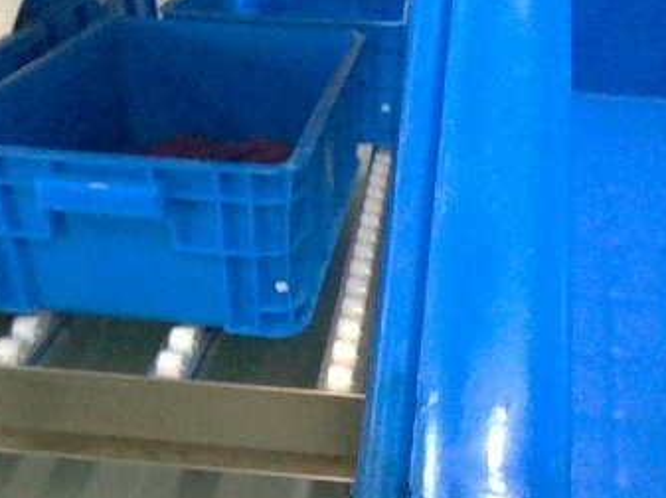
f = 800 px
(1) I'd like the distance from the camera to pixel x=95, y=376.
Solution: 64.6 centimetres
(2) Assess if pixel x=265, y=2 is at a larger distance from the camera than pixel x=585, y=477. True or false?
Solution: true
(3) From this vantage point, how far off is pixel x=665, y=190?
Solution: 29.0 centimetres
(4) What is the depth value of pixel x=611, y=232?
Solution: 28.6 centimetres
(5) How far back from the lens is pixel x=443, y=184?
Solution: 9.6 centimetres
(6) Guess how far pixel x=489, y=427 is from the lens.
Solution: 7.7 centimetres
